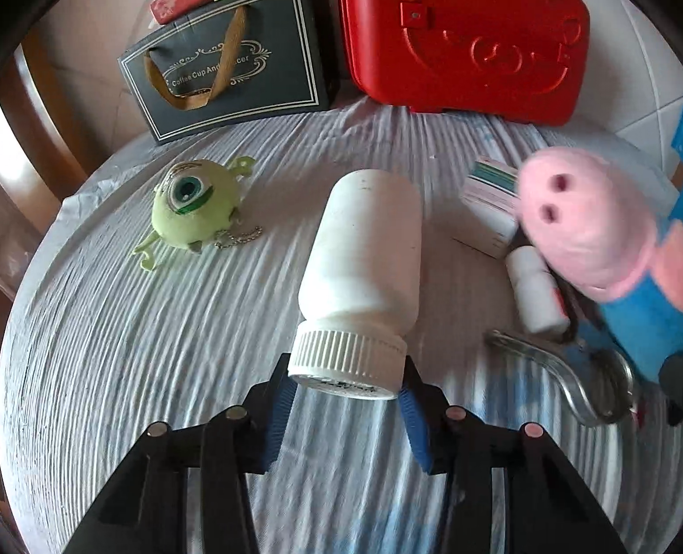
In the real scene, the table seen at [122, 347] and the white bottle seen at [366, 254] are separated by 19 centimetres, point to point.
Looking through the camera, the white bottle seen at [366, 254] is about 10 centimetres away.
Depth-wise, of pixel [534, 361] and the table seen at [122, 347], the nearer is pixel [534, 361].
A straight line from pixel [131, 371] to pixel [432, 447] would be 19 centimetres long.
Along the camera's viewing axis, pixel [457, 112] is 27 centimetres out.
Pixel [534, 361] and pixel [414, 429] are 9 centimetres apart.
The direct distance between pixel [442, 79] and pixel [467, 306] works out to 24 centimetres.
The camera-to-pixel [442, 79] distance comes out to 21 centimetres.
